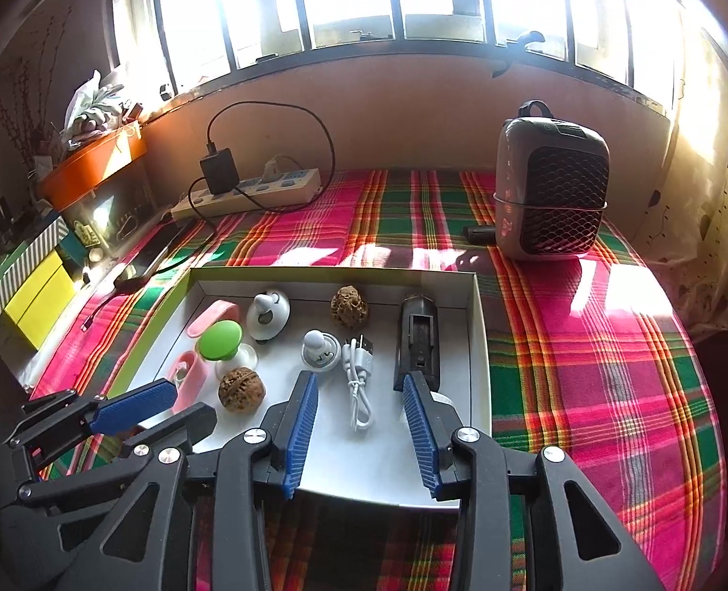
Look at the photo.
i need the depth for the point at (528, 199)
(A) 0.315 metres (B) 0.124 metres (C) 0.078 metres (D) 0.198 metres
(D)
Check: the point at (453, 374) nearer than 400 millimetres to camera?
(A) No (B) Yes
(B)
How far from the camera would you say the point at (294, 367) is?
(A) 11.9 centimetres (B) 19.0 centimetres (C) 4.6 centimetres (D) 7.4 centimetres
(B)
